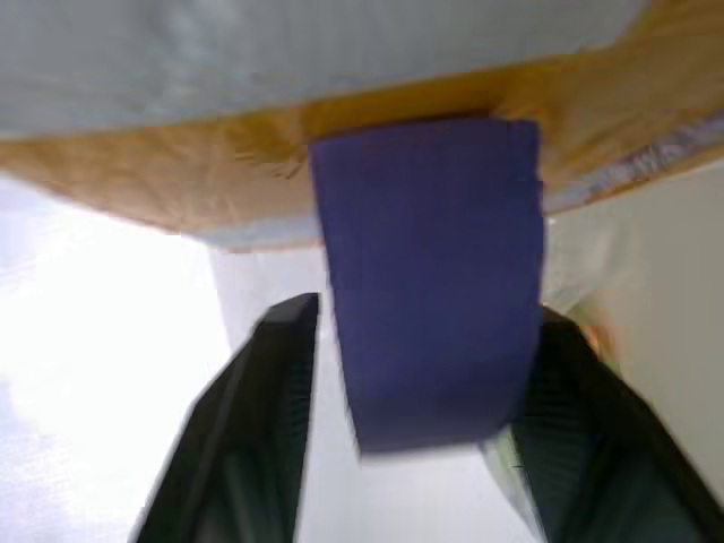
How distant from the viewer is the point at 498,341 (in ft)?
0.217

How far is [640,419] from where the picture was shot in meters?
0.062

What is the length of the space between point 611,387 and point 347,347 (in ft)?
0.131

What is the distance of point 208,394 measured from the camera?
7.0cm

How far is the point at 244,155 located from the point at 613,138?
6.8 centimetres

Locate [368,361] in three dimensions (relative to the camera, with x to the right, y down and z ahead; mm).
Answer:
(1, 13, 66)

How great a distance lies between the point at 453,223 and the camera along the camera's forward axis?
0.061m

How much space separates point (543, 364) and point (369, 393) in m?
0.030

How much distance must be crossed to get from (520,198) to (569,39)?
0.020 meters

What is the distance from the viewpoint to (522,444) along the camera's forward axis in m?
0.081

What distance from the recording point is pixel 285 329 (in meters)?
0.080

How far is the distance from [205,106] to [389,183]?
2.6cm

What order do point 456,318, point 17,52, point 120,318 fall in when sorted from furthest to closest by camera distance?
1. point 120,318
2. point 456,318
3. point 17,52

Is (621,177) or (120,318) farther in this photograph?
(120,318)

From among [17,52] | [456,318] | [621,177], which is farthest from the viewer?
[621,177]

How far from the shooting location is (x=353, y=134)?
0.060m

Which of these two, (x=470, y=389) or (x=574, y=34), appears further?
(x=470, y=389)

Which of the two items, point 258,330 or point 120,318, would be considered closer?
point 258,330

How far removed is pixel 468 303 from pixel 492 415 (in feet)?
0.076

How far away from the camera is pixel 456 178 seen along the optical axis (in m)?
0.061

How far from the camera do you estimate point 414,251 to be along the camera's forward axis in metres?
0.062

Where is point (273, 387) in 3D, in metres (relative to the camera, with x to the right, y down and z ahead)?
(-0.014, 0.018, 0.071)

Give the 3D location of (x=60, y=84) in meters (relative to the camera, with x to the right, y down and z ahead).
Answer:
(-0.032, -0.020, 0.047)
